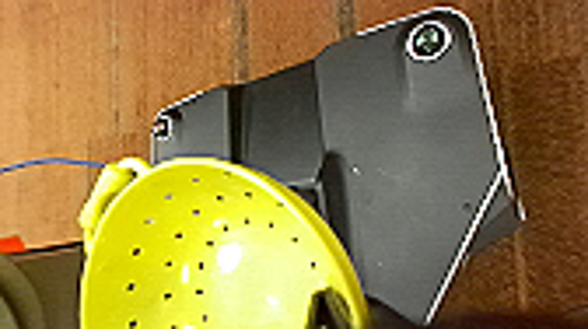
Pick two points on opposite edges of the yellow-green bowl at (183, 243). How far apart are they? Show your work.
Real size ≈ 11.1 cm
Edges: (85, 243), (337, 243)
Apparent size = 337 - 85 = 252 px
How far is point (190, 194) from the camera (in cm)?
14.9
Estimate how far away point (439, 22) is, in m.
0.416
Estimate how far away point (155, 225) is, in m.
0.150
